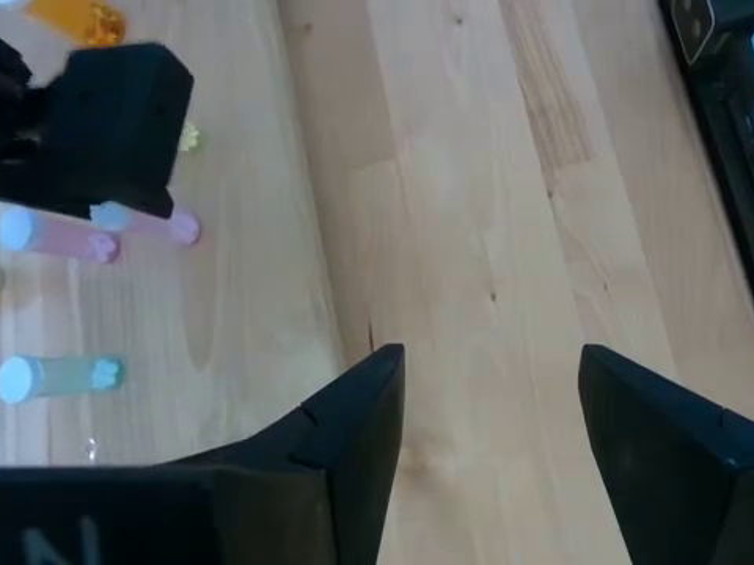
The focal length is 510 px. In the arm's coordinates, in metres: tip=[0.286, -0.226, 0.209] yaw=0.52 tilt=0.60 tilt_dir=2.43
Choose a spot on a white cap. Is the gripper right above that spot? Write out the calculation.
White cap: pixel (19, 375)
Where the gripper would land: (539, 389)
Gap right in the image ≈ -0.283 m
Gap up in the image ≈ 0.007 m
Image right, in the arm's axes = (cos(yaw), sin(yaw)) = (cos(0.52), sin(0.52)) = (0.868, 0.497)
Image up, in the arm's axes = (-sin(yaw), cos(yaw)) = (-0.497, 0.868)
Move = gap right × image right + gap up × image up = -0.283 × (0.868, 0.497) + 0.007 × (-0.497, 0.868) = (-0.249, -0.135) m
Target = tip + move = (0.286, -0.226) + (-0.249, -0.135) = (0.037, -0.361) m
Distance to move = √((-0.249)² + (-0.135)²) = 0.283 m
Lined up (within 0.02 m)? 0.283 ≥ 0.02, so no
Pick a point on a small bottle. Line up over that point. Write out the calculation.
Small bottle: pixel (79, 22)
Where the gripper would land: (539, 389)
Gap right in the image ≈ -0.305 m
Gap up in the image ≈ 0.255 m
Image right, in the arm's axes = (cos(yaw), sin(yaw)) = (cos(0.52), sin(0.52)) = (0.868, 0.497)
Image up, in the arm's axes = (-sin(yaw), cos(yaw)) = (-0.497, 0.868)
Move = gap right × image right + gap up × image up = -0.305 × (0.868, 0.497) + 0.255 × (-0.497, 0.868) = (-0.391, 0.070) m
Target = tip + move = (0.286, -0.226) + (-0.391, 0.070) = (-0.105, -0.156) m
Distance to move = √((-0.391)² + 0.070²) = 0.397 m
Lined up already (within 0.02 m)? 0.397 ≥ 0.02, so no
